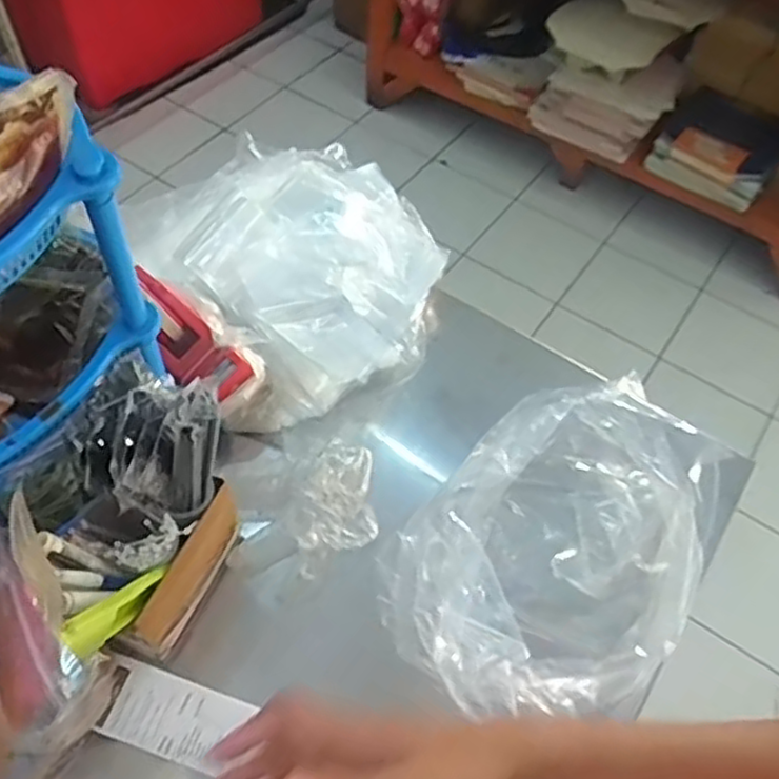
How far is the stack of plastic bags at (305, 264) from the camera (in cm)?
80.6
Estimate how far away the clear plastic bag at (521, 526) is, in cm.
62.0
